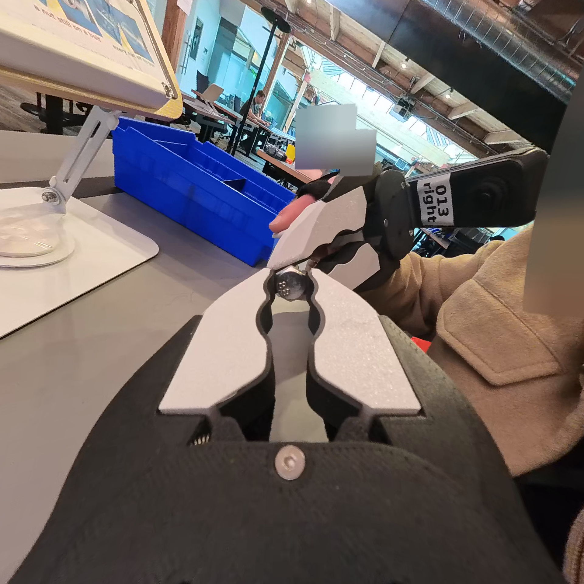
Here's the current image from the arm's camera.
Prompt: Is the surface at [252, 134] farther from the camera than the surface at [61, 352], or is it the other way around?
Response: The surface at [252, 134]

Prompt: Any idea how far the surface at [252, 134] is from the surface at [80, 212]?
Response: 5.604 m

Prompt: Give an estimate of the distance between the surface at [182, 114] and the surface at [5, 511].
Response: 3.517 m

Prompt: Give me the range from the camera to the surface at [468, 440].
Response: 0.056 m

Prompt: Is the surface at [80, 212] more distant from the camera than 0.2 m?
Response: Yep

Prompt: what depth is the surface at [94, 264] at
Response: 0.259 m

Prompt: Give the depth of the surface at [182, 114] relative to the camera.
Response: 2.737 m

Prompt: What's the depth of the surface at [5, 511] in this frame?
Response: 0.121 m

